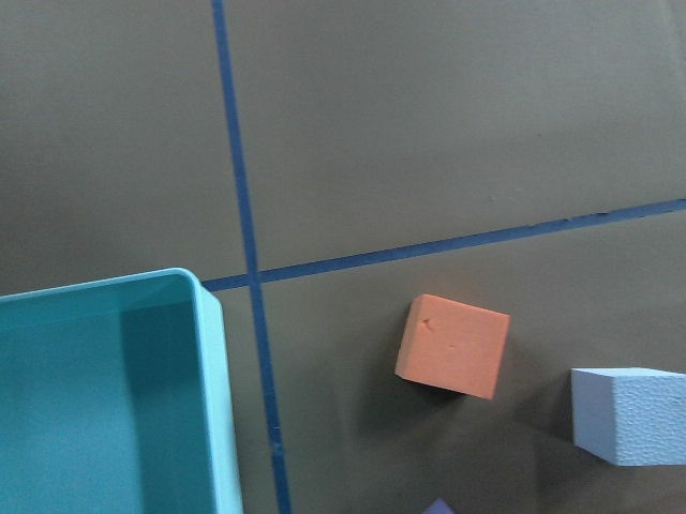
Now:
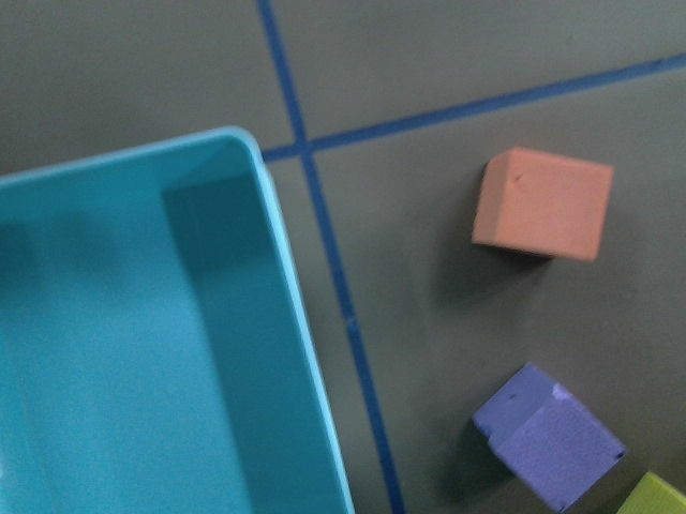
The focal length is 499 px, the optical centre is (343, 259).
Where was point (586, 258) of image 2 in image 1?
[485, 397]
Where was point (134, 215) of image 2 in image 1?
[92, 333]
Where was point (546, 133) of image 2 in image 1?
[462, 280]
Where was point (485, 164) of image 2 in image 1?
[410, 302]
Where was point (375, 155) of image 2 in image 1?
[313, 291]
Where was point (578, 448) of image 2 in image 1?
out of view
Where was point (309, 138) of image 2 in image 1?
[259, 270]
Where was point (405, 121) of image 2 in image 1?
[341, 263]
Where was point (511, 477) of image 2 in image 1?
out of view
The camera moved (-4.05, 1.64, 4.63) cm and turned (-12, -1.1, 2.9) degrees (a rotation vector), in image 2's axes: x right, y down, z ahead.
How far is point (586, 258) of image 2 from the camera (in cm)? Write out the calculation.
Same point in image 1: (485, 397)
Lens distortion: small
Without the rotation = (485, 397) rotated by (12, 1.1, -2.9) degrees = (495, 282)
Shift in x = 495 - 586 = -91 px
Pixels from centre = 495 - 343 = 152 px
Depth = (focal length · move right - pixels from centre · move ahead) / shift = (499 · (-4.05) - 152 · 4.63) / (-91) = (-2020.95 - 703.76) / (-91) = -2724.71 / (-91) = 29.9 cm
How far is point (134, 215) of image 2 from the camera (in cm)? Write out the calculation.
Same point in image 1: (92, 333)
Lens distortion: small
Without the rotation = (92, 333) rotated by (12, 1.1, -2.9) degrees = (108, 240)
Shift in x = 108 - 134 = -26 px
Pixels from centre = 108 - 343 = -235 px
Depth = (focal length · move right - pixels from centre · move ahead) / shift = (499 · (-4.05) - (-235) · 4.63) / (-26) = (-2020.95 - (-1088.05)) / (-26) = -932.9 / (-26) = 35.9 cm
